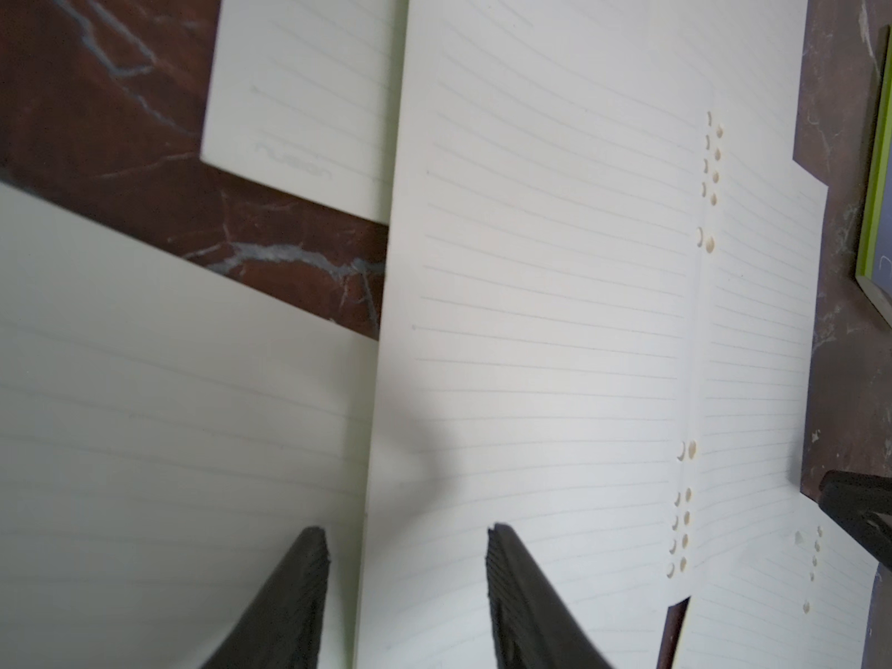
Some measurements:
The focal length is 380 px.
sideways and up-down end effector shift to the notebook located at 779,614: right by 231 mm; down by 162 mm
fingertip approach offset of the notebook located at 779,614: 70 mm
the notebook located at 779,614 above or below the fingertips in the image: below
